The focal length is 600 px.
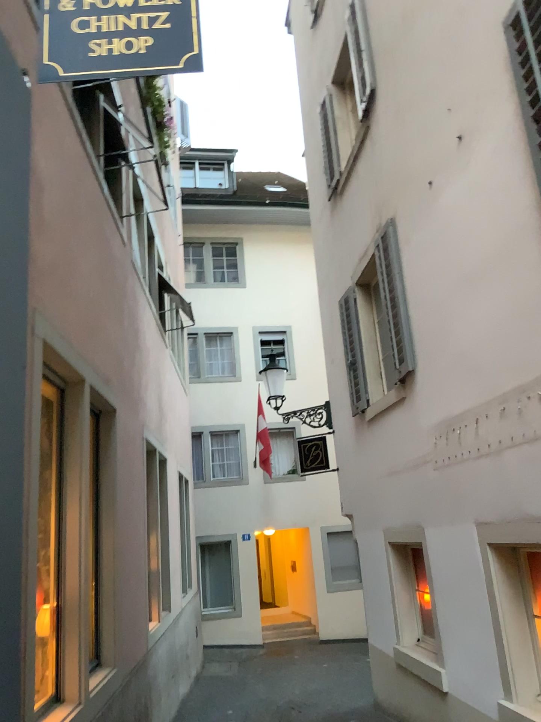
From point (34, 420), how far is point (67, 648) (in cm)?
177

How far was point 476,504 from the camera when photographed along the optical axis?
14.2 ft

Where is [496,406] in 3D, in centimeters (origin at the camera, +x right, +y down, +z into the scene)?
(151, 35, 401)

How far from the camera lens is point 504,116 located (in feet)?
12.2

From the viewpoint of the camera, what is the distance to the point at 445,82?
15.3 feet

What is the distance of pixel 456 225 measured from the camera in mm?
4484

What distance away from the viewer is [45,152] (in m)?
3.59

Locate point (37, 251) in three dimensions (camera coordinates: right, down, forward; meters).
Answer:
(-1.30, -0.57, 3.36)

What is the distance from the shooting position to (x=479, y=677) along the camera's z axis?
171 inches

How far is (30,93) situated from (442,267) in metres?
3.15

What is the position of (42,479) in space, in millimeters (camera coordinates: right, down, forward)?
(-1490, 827, 3953)

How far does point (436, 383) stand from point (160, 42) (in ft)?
11.0

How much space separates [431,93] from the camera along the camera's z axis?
496cm

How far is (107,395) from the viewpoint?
4.87 metres

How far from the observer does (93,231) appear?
4918mm

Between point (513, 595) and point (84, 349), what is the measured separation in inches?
136
